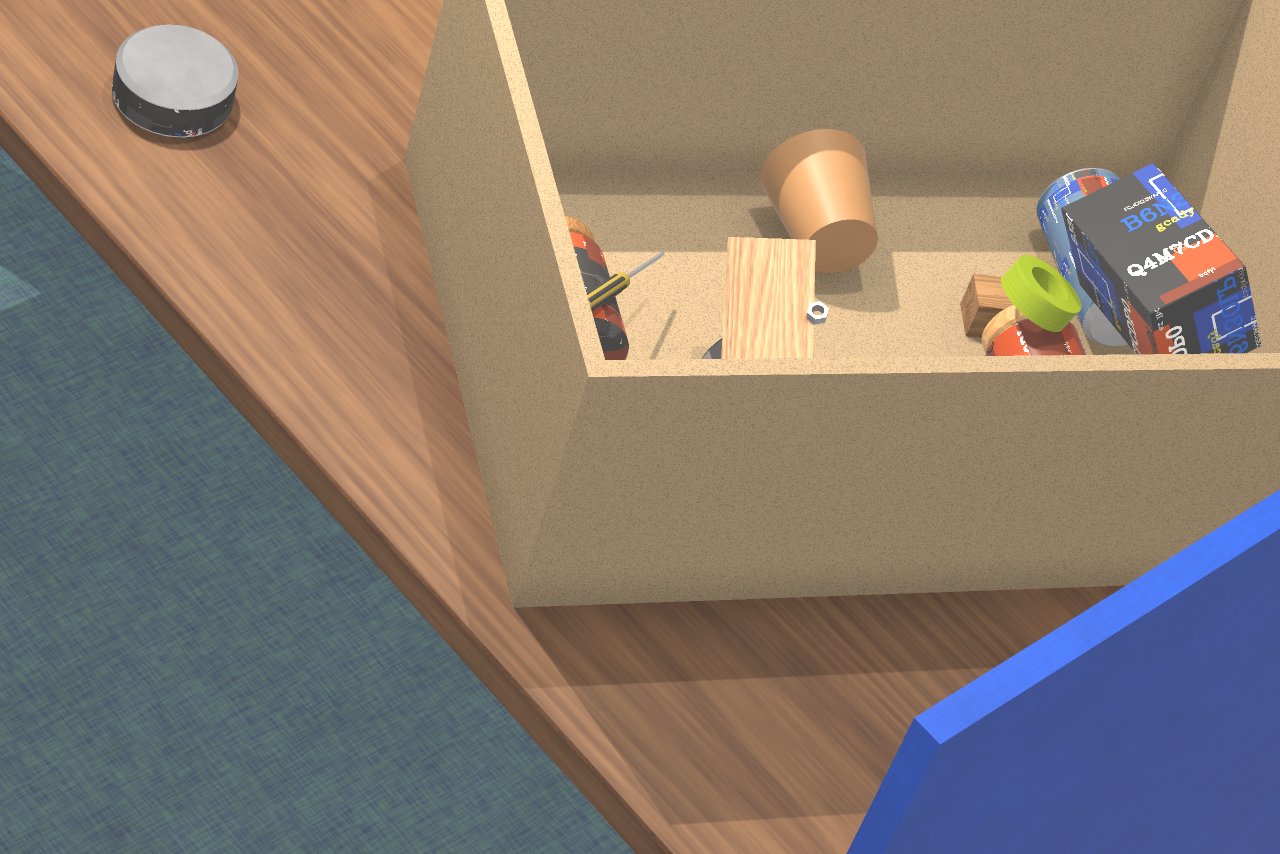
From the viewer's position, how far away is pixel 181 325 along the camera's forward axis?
6.955ft

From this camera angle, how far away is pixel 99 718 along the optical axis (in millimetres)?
2757

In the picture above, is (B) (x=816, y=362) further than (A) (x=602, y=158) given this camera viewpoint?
No

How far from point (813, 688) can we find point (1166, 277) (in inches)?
14.55

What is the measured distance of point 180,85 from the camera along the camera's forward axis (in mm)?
2205

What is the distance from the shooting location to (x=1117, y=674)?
5.924 feet

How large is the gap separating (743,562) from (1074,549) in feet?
0.76

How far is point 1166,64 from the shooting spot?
92.14 inches

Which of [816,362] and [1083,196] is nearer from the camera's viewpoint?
[816,362]

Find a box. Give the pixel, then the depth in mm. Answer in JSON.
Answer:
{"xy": [1160, 269], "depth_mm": 2129}

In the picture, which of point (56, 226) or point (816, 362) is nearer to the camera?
point (816, 362)

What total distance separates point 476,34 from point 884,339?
381 millimetres

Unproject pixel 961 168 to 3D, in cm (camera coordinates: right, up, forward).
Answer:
(23.9, 19.3, 237.9)

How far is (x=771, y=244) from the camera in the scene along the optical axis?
7.013 ft

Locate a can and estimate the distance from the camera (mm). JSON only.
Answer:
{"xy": [174, 81], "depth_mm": 2207}

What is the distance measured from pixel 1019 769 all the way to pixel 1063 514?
30.3cm

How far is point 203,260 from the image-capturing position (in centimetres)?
215.0

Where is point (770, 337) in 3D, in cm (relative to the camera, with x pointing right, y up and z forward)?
(8.4, 5.8, 206.8)

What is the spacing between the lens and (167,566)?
2.88m
